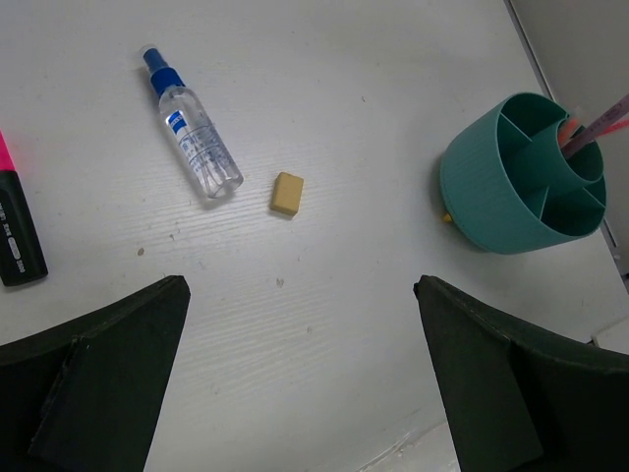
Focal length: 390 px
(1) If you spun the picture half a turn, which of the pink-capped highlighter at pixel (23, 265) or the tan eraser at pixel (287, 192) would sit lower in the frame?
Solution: the tan eraser
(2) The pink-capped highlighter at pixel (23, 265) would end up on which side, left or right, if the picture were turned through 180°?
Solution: right
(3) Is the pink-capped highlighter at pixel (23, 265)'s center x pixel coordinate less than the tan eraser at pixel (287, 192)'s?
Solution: yes
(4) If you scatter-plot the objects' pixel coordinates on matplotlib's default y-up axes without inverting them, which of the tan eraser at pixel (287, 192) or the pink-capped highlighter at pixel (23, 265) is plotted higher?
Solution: the pink-capped highlighter
